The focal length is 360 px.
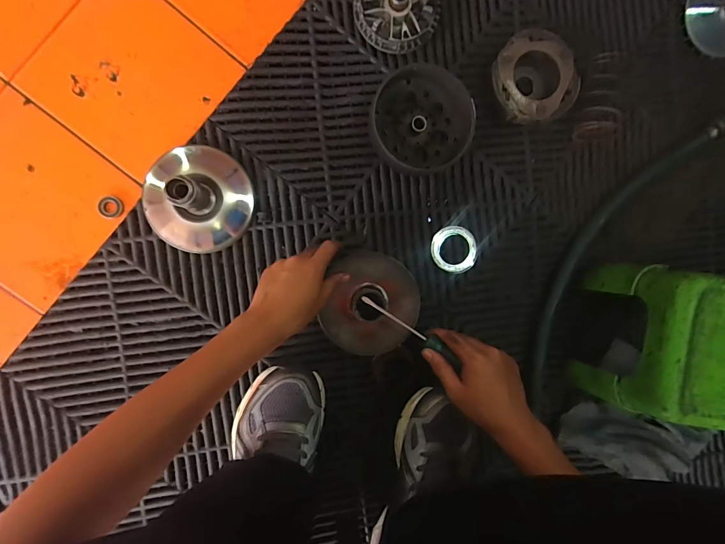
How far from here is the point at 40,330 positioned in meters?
0.455

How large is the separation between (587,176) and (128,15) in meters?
0.634

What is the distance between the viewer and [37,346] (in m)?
0.455

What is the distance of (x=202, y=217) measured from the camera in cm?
46.1

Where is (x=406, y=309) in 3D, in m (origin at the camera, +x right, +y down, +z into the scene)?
(0.059, 0.049, 0.481)

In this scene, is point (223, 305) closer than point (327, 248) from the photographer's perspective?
No

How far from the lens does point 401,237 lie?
1.661ft

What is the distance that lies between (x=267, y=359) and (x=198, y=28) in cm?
43.2

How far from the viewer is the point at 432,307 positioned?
50.7 cm

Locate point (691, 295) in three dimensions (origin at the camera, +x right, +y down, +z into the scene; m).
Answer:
(0.348, 0.025, 0.385)

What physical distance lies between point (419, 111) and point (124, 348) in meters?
0.496

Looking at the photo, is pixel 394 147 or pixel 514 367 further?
pixel 394 147

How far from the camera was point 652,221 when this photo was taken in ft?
1.723

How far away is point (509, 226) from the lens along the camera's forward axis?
0.514 m

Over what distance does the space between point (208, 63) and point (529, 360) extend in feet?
1.907

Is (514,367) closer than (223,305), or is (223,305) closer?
(514,367)

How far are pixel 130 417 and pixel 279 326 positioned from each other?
150 mm

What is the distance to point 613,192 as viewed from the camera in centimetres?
51.8

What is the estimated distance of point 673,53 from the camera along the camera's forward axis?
20.49 inches

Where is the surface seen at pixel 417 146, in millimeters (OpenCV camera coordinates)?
(75, -169, 493)

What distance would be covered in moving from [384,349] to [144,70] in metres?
0.468
